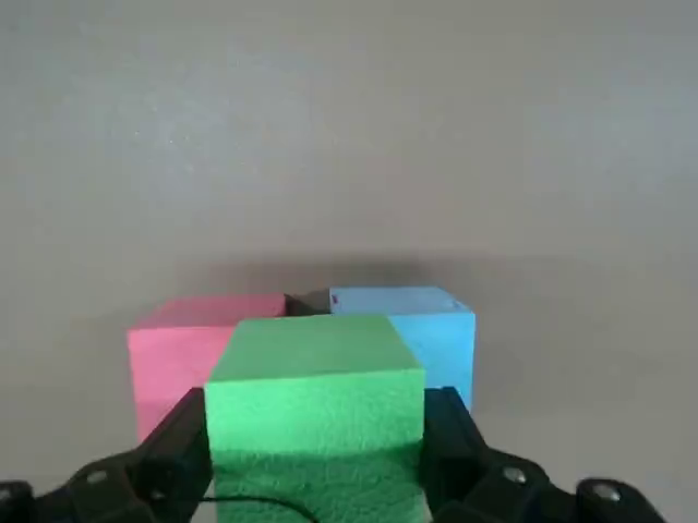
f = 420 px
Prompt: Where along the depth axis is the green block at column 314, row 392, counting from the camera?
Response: about 10.9 centimeters

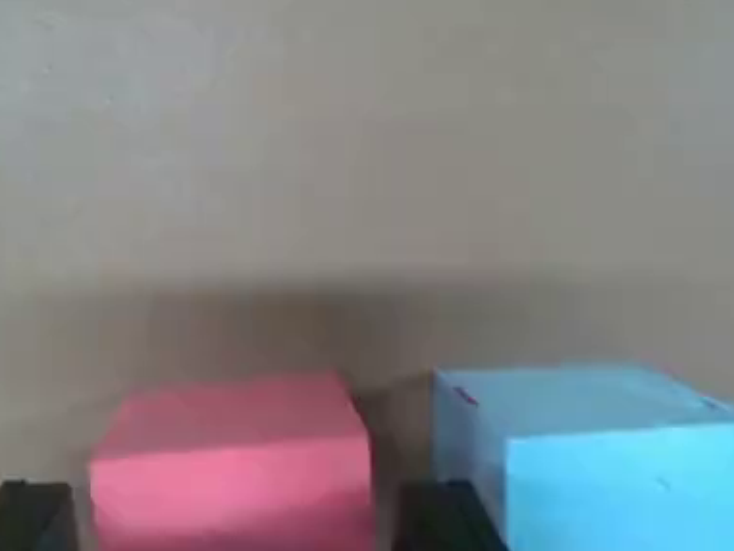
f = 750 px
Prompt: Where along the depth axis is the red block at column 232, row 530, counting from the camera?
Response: about 15.3 centimeters

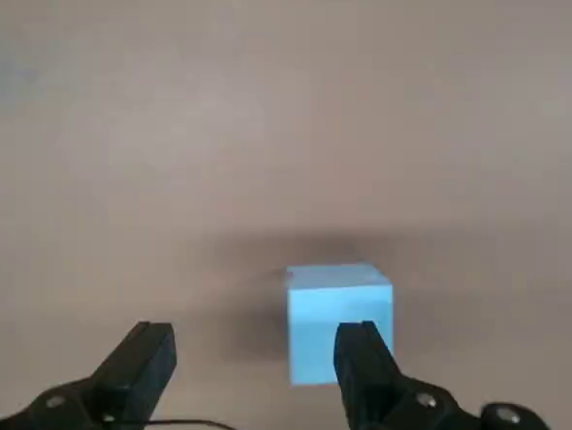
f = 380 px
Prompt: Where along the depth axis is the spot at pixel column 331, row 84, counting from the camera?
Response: about 26.8 centimeters

